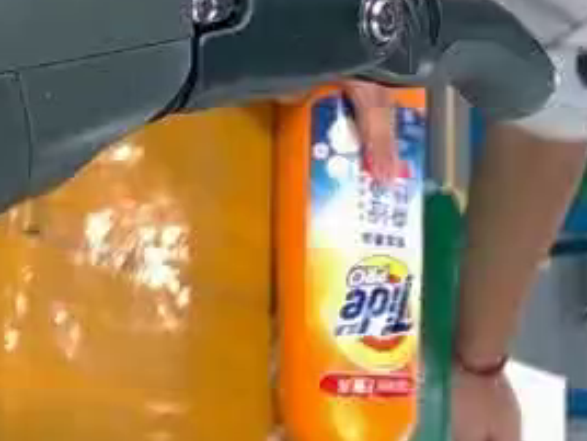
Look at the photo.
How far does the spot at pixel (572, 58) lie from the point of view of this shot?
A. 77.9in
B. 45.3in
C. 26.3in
C
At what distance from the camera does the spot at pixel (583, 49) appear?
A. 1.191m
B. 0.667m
B
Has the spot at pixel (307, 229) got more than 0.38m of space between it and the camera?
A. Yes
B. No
A
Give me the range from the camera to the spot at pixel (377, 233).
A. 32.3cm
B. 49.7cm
B
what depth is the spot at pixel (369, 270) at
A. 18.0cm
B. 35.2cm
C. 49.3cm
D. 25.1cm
C
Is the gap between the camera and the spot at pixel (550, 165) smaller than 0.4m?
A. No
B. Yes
A
